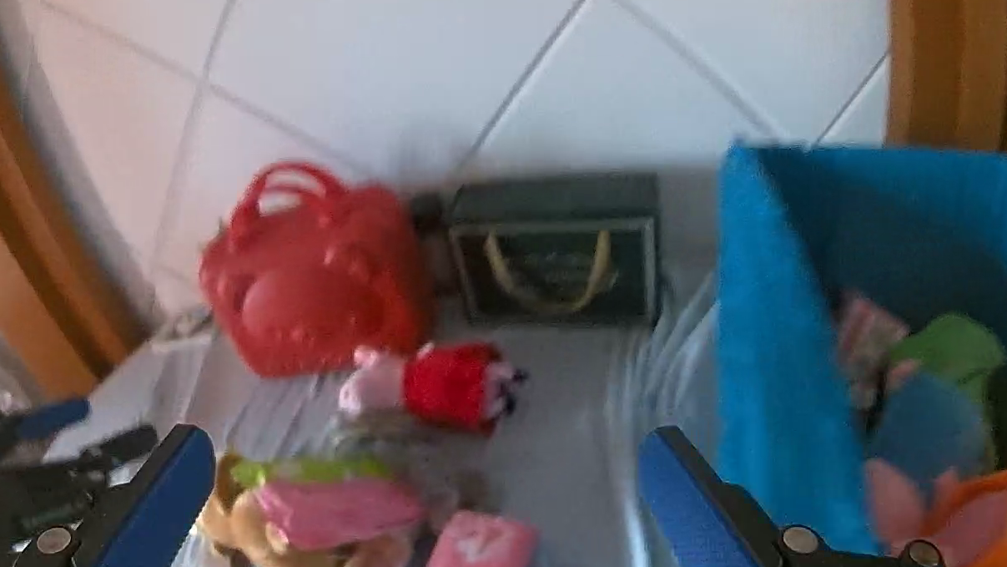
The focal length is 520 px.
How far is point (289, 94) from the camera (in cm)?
69.3
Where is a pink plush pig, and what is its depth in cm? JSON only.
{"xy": [444, 385], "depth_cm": 55.4}
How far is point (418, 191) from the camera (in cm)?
75.5
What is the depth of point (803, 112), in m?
0.569
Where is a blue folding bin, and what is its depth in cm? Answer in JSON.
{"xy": [792, 253], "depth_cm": 24.3}
